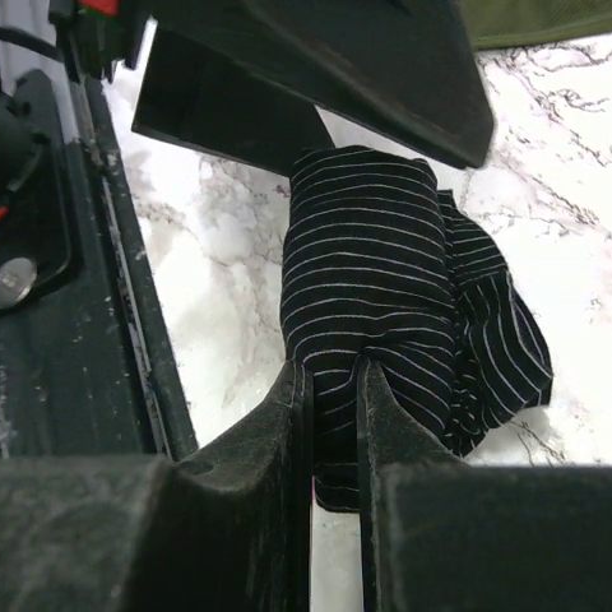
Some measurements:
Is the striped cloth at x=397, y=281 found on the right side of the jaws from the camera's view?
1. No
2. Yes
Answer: 2
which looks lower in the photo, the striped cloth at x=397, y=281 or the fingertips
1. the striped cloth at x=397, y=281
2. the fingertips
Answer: 2
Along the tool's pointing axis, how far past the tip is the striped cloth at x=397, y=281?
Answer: 2.0cm
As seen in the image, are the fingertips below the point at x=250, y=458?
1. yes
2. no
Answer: 2
